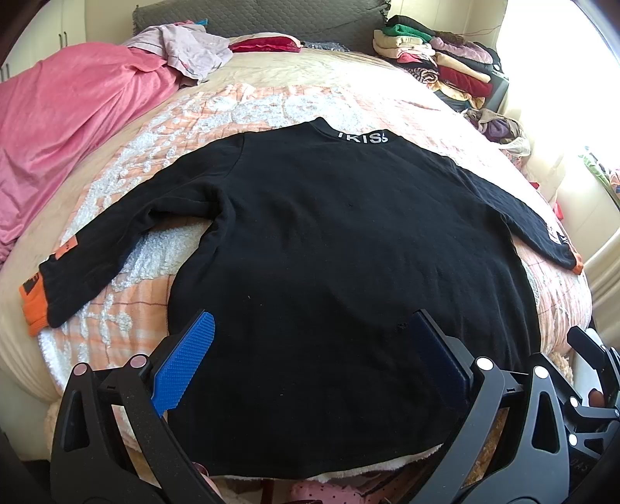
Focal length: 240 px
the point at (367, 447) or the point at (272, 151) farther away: The point at (272, 151).
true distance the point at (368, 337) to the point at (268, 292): 0.086 m.
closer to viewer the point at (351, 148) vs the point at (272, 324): The point at (272, 324).
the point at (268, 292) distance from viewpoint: 0.181 m.
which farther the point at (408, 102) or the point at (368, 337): The point at (408, 102).
